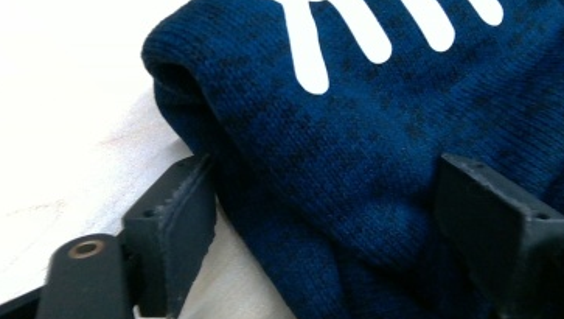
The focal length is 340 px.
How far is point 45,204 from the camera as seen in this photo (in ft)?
0.344

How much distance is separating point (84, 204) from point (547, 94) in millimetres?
146

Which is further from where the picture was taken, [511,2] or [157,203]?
[511,2]

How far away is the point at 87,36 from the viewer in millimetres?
134

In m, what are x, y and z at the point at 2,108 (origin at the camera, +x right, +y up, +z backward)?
(-0.094, 0.017, -0.117)

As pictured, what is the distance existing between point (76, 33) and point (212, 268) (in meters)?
0.106

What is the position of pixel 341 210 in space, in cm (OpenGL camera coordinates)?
(1.4, -1.2, -8.1)

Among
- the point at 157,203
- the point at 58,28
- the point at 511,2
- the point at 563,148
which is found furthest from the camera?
the point at 58,28

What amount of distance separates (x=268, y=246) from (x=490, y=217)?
0.052 metres

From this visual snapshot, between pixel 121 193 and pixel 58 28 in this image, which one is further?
pixel 58 28

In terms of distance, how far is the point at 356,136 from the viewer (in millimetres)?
81

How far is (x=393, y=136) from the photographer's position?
8.8 cm

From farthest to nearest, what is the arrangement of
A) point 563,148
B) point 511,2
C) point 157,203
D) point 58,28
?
1. point 58,28
2. point 511,2
3. point 563,148
4. point 157,203

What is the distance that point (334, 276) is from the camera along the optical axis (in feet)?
0.272

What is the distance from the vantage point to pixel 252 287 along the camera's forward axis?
10.1 centimetres

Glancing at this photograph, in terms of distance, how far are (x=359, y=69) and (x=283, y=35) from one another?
24 mm

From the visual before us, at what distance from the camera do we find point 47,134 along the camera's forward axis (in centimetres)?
11.5

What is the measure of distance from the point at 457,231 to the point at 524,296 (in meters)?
0.021

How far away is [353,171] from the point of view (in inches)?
3.16

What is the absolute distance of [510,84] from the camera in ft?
0.343

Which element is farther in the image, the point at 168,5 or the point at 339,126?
the point at 168,5

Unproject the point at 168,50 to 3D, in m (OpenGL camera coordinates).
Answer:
(-0.025, 0.024, -0.074)

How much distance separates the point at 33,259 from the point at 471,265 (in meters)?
0.117
